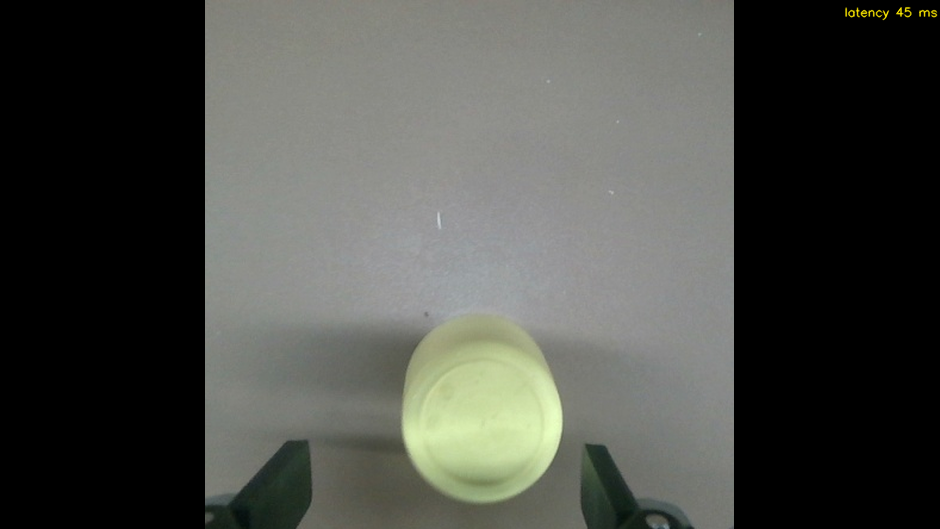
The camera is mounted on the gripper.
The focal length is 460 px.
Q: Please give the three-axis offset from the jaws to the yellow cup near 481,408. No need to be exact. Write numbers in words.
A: right eleven millimetres; up eighteen millimetres; back three millimetres
